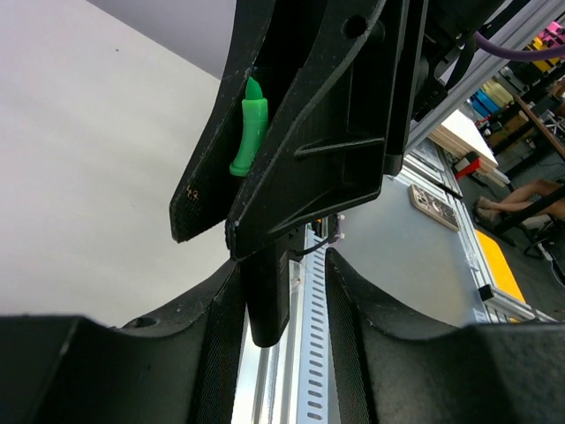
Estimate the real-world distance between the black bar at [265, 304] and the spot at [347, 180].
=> 2.4 inches.
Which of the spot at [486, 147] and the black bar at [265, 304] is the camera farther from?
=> The spot at [486, 147].
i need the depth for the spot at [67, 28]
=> 19.8 inches.
